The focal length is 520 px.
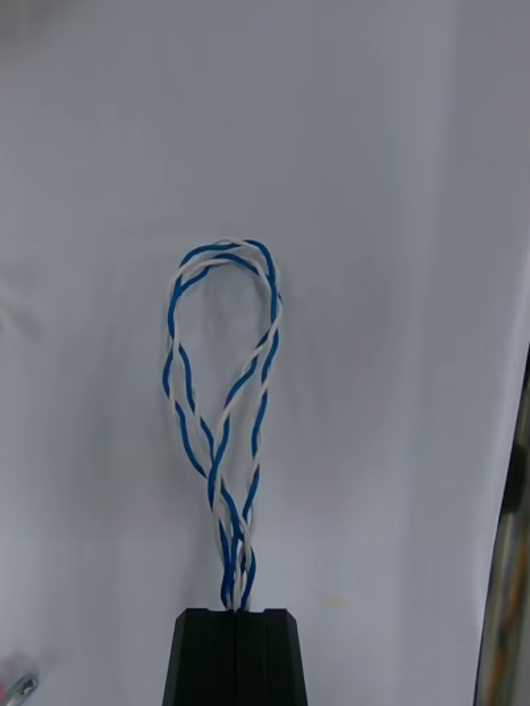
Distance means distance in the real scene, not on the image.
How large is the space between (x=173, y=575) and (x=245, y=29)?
12.5 cm

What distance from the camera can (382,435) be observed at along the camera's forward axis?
4.92 inches

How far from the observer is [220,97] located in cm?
11.1

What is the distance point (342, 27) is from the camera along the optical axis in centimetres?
11.0

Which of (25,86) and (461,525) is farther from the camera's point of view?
(461,525)

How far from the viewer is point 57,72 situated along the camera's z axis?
10.8 cm

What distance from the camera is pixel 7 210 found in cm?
11.1

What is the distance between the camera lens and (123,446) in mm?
121

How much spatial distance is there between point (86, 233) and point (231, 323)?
0.037 meters

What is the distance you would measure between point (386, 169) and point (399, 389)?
4.9 centimetres

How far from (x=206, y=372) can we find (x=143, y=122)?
55 mm

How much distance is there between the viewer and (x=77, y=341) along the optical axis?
0.117 metres

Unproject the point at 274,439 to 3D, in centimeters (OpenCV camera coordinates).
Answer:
(0.2, 2.1, 12.3)

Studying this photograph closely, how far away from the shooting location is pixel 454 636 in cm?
13.4

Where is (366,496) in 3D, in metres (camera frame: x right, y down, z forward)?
(0.025, 0.035, 0.127)

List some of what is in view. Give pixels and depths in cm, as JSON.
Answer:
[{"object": "metal tray", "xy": [368, 147], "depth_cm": 11.4}]
